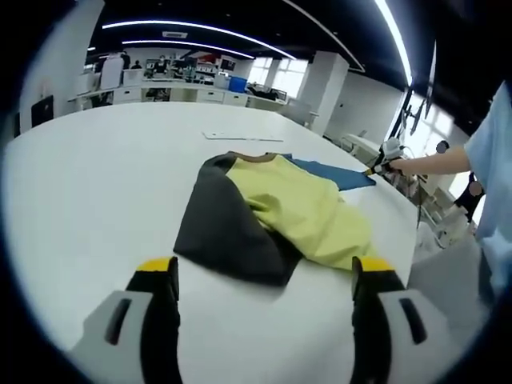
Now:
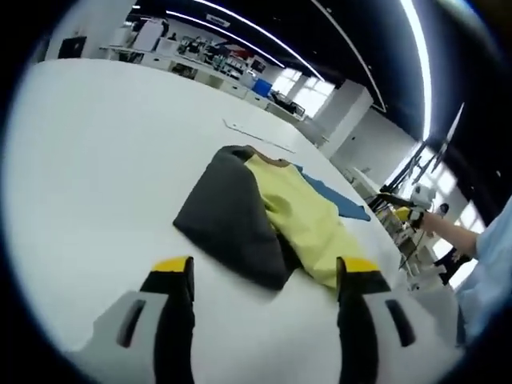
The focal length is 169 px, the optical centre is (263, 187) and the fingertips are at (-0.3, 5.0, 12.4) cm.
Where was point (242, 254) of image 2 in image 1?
[238, 261]
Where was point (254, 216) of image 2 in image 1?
[242, 222]
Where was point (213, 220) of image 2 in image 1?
[206, 236]
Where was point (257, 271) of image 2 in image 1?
[256, 273]
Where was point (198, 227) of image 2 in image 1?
[194, 247]
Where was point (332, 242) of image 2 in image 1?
[334, 224]
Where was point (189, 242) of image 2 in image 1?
[189, 262]
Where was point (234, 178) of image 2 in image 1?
[218, 191]
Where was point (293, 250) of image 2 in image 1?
[291, 244]
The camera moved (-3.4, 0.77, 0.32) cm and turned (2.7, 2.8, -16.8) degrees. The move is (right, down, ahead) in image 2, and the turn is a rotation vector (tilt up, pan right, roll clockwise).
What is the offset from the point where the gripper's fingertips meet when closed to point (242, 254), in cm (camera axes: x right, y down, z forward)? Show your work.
Same point in image 1: (238, 261)
Lens distortion: small
Without the rotation = (238, 261) rotated by (-2.7, -2.8, 16.8) degrees = (207, 259)
Disparity in x = 207 − 242 = -35 px
Pixels from centre = 207 − 263 = -56 px
Depth = (focal length × move right − pixels from centre × move ahead) ÷ disparity = (169 × (-3.4) − (-56) × 0.32) ÷ (-35) = (-574.6 − (-17.92)) ÷ (-35) = -556.68 ÷ (-35) = 15.9 cm
Right of the camera ≈ -2.1 cm
Down from the camera ≈ 6.7 cm
From the fingertips = (right, down, depth) − fingertips = (-2.1, 6.7, 15.9) − (-0.3, 5.0, 12.4) = (-1.8, 1.7, 3.5) cm
Between the fingers? no
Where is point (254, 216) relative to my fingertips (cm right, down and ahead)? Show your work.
Same point in image 1: (242, 222)
Lens distortion: small
Without the rotation = (242, 222) rotated by (-2.7, -2.8, 16.8) degrees = (223, 222)
Disparity in x = 223 − 254 = -31 px
Pixels from centre = 223 − 263 = -40 px
Depth = (focal length × move right − pixels from centre × move ahead) ÷ disparity = (169 × (-3.4) − (-40) × 0.32) ÷ (-31) = (-574.6 − (-12.8)) ÷ (-31) = -561.8 ÷ (-31) = 18.1 cm
Right of the camera = (x − centre x) × depth ÷ focal length = (254 − 263) × 18.1 ÷ 169 = -1.0 cm
Down from the camera = (y − centre y) × depth ÷ focal length = (216 − 187) × 18.1 ÷ 169 = 3.1 cm
From the fingertips = (right, down, depth) − fingertips = (-1.0, 3.1, 18.1) − (-0.3, 5.0, 12.4) = (-0.7, -1.9, 5.7) cm
Between the fingers? no
